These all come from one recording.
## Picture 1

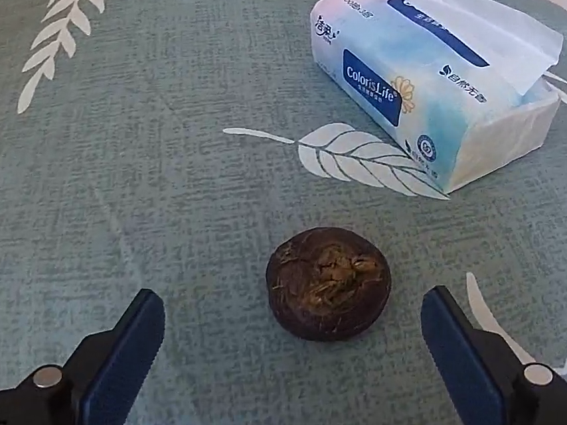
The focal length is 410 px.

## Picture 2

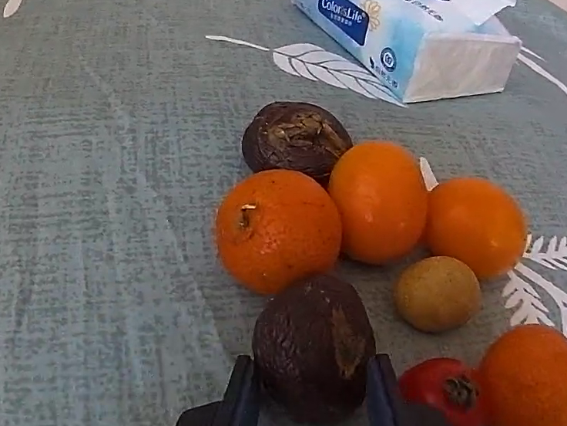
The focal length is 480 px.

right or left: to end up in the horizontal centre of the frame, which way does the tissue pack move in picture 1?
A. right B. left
B.
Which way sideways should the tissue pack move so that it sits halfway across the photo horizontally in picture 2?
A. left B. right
A.
